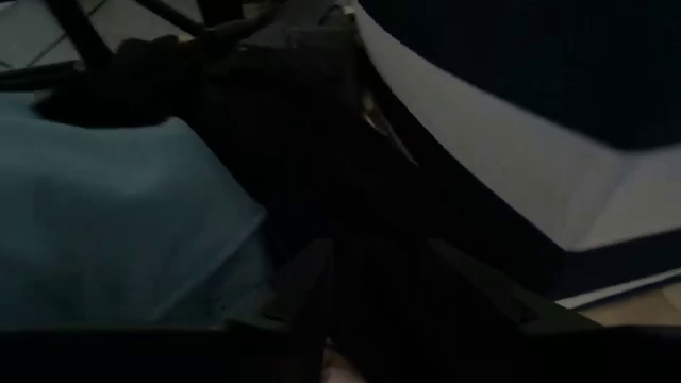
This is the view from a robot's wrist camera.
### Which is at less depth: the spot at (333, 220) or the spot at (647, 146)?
The spot at (647, 146) is the nearer one.

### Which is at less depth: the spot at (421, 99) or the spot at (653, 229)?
The spot at (653, 229) is the nearer one.

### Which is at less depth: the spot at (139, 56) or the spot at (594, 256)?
The spot at (594, 256) is the nearer one.

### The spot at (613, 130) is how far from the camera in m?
Around 0.129 meters.

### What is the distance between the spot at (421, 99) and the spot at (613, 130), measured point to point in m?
About 0.136 meters apart.

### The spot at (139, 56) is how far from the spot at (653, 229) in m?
That's roughly 0.450 meters.

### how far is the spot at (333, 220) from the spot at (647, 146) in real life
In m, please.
It comes to 0.175 meters.

